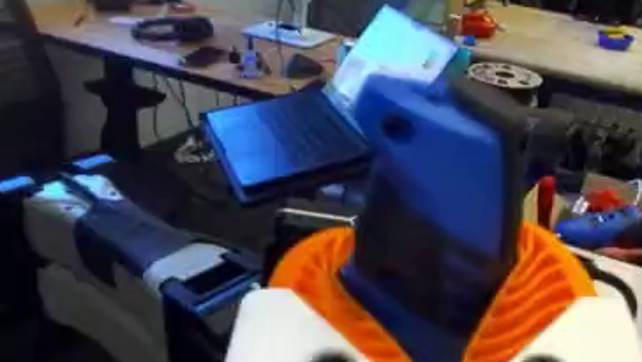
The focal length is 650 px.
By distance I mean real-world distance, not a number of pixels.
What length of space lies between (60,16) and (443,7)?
47.85 inches

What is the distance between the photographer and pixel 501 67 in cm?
168.5

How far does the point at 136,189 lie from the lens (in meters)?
1.793

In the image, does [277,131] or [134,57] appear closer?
[277,131]

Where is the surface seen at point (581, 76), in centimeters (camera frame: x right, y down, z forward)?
(79.1, -31.9, 188.1)

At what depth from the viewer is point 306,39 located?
1.957 meters

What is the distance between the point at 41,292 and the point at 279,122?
2.181ft

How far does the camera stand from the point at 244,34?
198.0 cm

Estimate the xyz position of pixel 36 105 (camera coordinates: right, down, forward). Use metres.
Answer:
(-0.753, -0.204, 1.873)

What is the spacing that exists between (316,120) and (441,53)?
0.843 ft

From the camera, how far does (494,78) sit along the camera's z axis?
5.284 ft

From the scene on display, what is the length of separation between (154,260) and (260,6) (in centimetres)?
278.7

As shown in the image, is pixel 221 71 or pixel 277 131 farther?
pixel 221 71

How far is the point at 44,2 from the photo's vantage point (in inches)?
88.77

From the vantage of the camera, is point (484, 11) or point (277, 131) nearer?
point (277, 131)

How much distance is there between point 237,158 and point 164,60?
2.577ft

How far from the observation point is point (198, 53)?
1822 mm

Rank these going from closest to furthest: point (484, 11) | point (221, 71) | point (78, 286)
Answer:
1. point (78, 286)
2. point (221, 71)
3. point (484, 11)

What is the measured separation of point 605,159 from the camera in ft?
8.375

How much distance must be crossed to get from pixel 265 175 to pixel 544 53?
1405 millimetres

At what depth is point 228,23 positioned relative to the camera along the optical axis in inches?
82.79

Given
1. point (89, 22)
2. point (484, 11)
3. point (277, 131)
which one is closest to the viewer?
point (277, 131)

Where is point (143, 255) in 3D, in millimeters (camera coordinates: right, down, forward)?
(-115, 49, 450)
